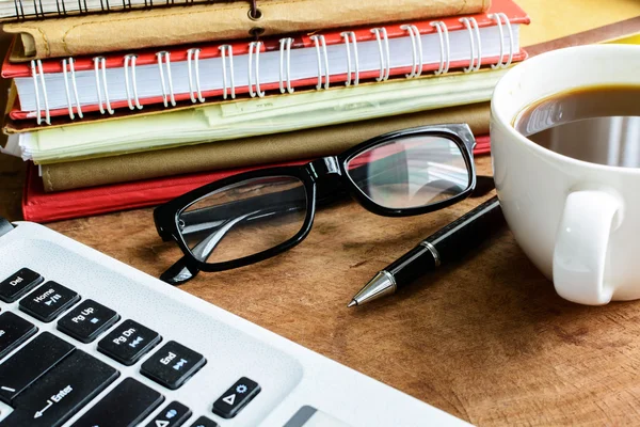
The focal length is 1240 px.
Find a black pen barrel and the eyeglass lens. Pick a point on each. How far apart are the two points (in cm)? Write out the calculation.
Black pen barrel: at (467, 231), depth ≈ 48.8 cm
Eyeglass lens: at (244, 218), depth ≈ 51.5 cm
Gap across the image ≈ 9.0 cm
Depth gap = 51.5 - 48.8 = 2.7 cm
Straight-line distance = sqrt(gap across the image^2 + depth gap^2) = sqrt(9.0^2 + 2.7^2) = 9.4 cm
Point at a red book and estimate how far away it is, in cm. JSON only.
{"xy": [128, 193], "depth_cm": 52.5}
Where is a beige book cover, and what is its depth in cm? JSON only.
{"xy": [250, 151], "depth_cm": 53.0}
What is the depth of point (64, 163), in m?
0.516
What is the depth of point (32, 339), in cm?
40.9
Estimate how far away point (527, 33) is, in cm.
57.9
